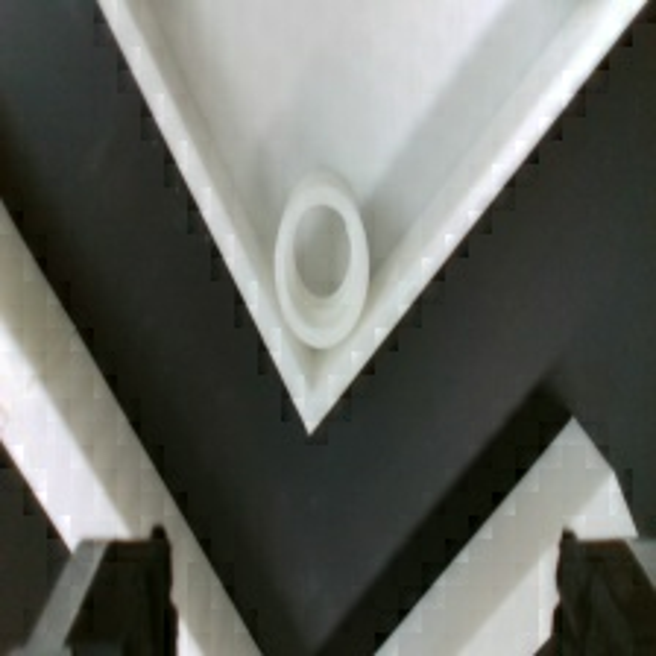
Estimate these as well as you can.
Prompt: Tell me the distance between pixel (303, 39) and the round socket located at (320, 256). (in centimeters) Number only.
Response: 4.7

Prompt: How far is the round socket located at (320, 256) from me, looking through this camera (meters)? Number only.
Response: 0.185

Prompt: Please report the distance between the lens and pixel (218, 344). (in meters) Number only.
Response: 0.191

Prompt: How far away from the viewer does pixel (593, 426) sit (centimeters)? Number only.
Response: 20.5

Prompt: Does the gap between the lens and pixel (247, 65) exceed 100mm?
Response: yep

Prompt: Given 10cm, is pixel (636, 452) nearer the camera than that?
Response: nope

